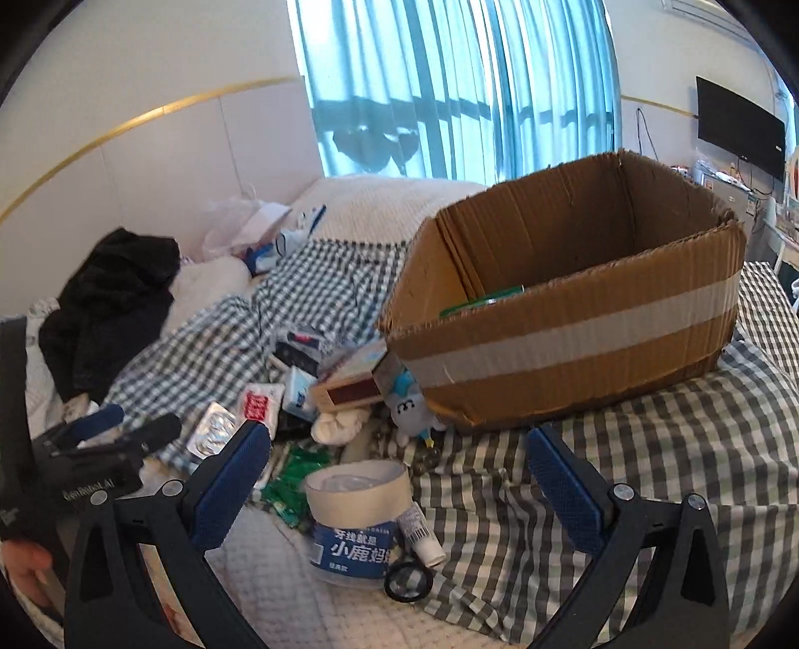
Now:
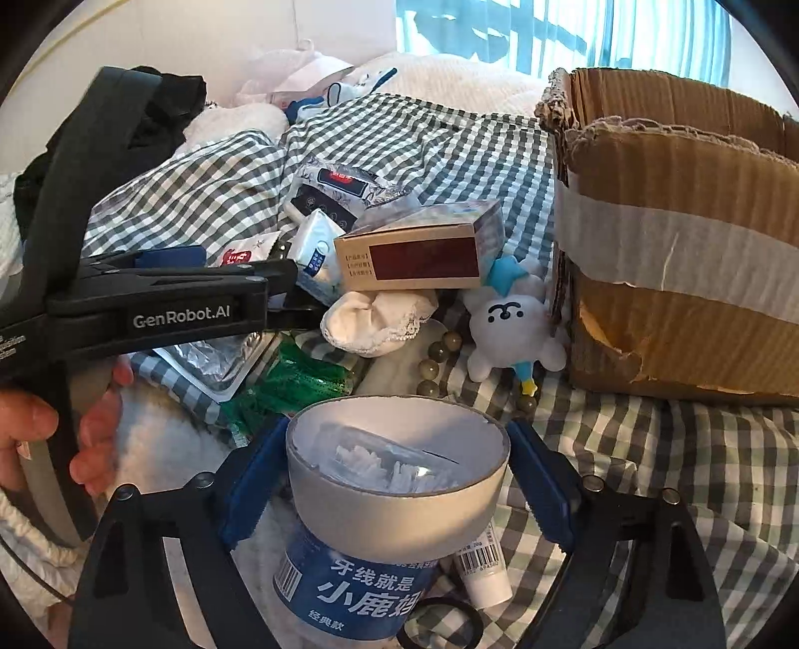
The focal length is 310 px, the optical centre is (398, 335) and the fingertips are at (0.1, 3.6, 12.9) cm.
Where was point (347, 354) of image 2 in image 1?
[329, 446]
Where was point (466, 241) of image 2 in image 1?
[370, 380]
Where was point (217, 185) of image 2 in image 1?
[220, 350]
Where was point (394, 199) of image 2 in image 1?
[339, 347]
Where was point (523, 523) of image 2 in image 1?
[444, 516]
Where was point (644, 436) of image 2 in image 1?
[514, 451]
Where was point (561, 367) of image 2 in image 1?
[446, 427]
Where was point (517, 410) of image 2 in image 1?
[429, 456]
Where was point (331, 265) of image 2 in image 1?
[309, 400]
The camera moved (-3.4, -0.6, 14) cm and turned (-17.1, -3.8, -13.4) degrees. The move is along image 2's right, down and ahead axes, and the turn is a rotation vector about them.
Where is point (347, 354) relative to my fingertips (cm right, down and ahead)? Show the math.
Same point in image 1: (329, 446)
Lens distortion: too large to triangulate
Estimated depth ≈ 18.9 cm
Right of the camera = (x − centre x) × depth / focal length = (347 − 398) × 18.9 / 310 = -3.1 cm
Down from the camera = (y − centre y) × depth / focal length = (354 − 335) × 18.9 / 310 = 1.2 cm
From the fingertips = (right, down, depth) − fingertips = (-3.1, 1.2, 18.9) − (0.1, 3.6, 12.9) = (-3.2, -2.4, 6.0) cm
If I closed now, would that point be between the fingertips? no
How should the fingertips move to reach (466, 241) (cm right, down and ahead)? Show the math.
Same point in image 1: (370, 380)
Lens distortion: small
With the camera's turn undone = (370, 380) rotated by (17.1, 3.8, 13.4) degrees = (392, 282)
Parallax in x = 392 − 466 = -74 px
Pixels from centre = 392 − 398 = -6 px
Depth = (focal length × move right − pixels from centre × move ahead) / parallax = (310 × (-3.4) − (-6) × 14) / (-74) = (-1054 − (-84)) / (-74) = -970 / (-74) = 13.1 cm
Right of the camera ≈ 3.0 cm
Down from the camera ≈ -4.2 cm
From the fingertips = (right, down, depth) − fingertips = (3.0, -4.2, 13.1) − (0.1, 3.6, 12.9) = (2.9, -7.8, 0.2) cm
If I closed now, would that point be between the fingertips? no
